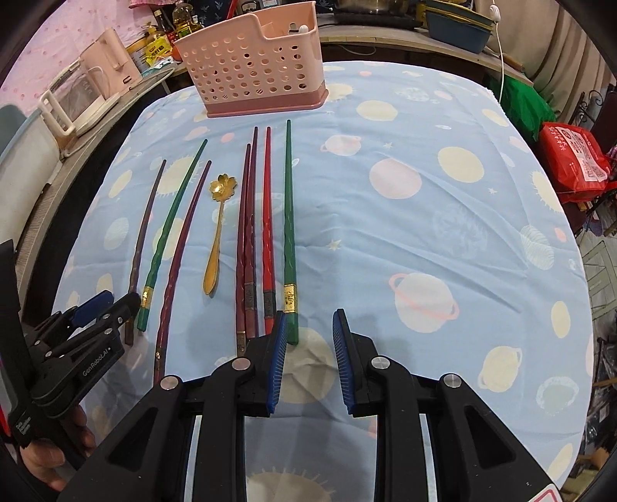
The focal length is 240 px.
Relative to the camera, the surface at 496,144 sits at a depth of 20.4 centimeters.
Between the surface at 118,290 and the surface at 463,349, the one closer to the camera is the surface at 463,349.
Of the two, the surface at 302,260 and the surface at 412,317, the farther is the surface at 302,260.
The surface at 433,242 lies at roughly 16.4 centimeters from the camera.
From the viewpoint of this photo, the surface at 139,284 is 18.6 centimeters away.
